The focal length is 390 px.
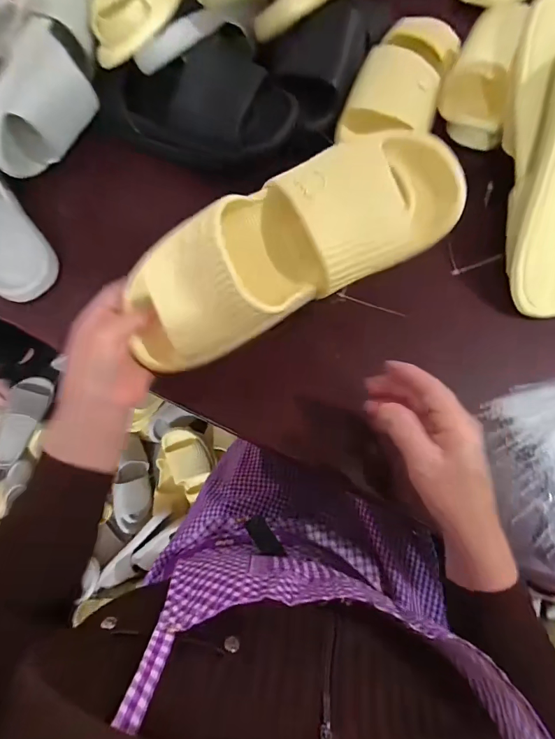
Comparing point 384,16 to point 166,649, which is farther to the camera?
point 384,16

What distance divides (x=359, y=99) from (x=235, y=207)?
0.842 ft

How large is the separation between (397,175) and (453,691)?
0.35 metres

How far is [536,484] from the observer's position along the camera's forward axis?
377mm

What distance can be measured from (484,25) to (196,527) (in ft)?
2.31

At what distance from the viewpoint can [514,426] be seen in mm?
393

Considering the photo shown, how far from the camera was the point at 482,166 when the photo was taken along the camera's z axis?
19.11 inches

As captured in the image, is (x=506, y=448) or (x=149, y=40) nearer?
(x=506, y=448)

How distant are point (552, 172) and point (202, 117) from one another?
376 mm

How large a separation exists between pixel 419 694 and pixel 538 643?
0.13 metres

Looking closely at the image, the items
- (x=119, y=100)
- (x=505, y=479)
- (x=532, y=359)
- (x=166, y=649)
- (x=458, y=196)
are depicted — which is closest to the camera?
(x=166, y=649)

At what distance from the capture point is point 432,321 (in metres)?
0.47

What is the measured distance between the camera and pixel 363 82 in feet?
1.50

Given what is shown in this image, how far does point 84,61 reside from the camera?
50.3 cm

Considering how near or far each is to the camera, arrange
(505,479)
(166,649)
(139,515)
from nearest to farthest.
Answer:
(166,649) → (505,479) → (139,515)

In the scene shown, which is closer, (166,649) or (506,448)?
(166,649)

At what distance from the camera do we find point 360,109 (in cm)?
44.8

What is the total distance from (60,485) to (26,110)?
0.43m

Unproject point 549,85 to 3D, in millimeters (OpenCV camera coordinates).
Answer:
(262, -274, 377)

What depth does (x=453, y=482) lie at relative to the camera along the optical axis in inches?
10.98

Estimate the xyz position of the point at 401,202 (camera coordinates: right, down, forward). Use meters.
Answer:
(0.094, -0.127, 0.297)

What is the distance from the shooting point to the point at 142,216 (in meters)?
0.55

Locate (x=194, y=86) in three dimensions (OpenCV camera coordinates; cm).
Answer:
(-9.3, -31.7, 43.8)
